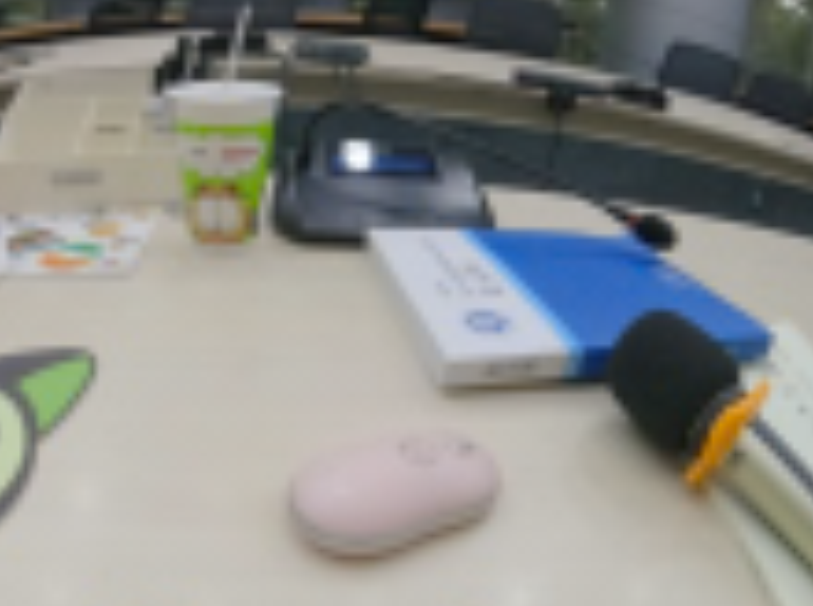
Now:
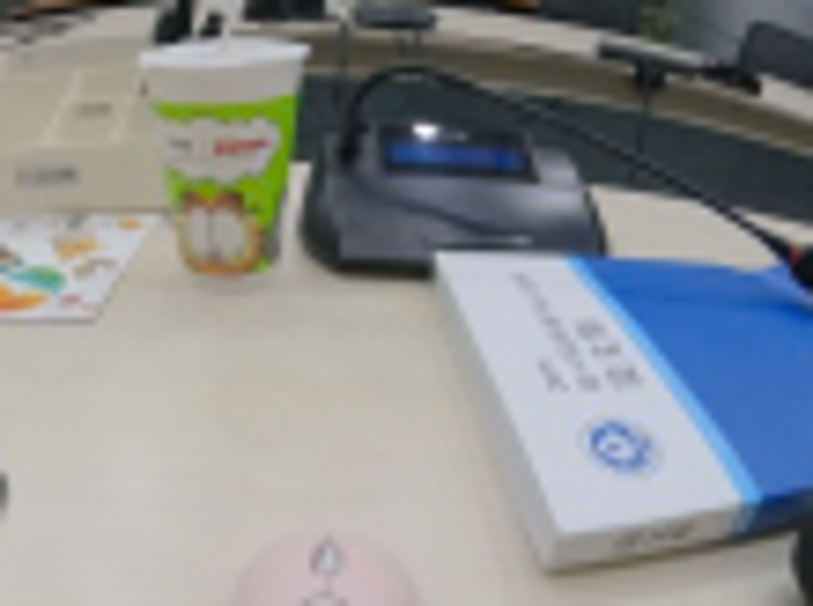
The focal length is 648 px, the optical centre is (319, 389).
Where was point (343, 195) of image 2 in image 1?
[302, 191]
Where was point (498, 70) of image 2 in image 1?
[423, 97]
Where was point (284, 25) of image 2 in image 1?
[233, 59]
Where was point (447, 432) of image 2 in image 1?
[378, 328]
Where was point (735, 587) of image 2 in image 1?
[576, 408]
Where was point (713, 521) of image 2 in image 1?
[550, 361]
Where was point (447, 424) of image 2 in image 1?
[378, 324]
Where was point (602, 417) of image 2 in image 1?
[475, 309]
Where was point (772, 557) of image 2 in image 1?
[603, 397]
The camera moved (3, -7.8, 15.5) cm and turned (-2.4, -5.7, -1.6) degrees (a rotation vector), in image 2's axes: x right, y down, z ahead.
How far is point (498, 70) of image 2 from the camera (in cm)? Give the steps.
In image 1: (423, 97)
Lens distortion: too large to triangulate
Estimated depth ~ 130.4 cm
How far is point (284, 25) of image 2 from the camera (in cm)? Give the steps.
In image 1: (233, 59)
Lens distortion: too large to triangulate
Estimated depth ~ 128.0 cm
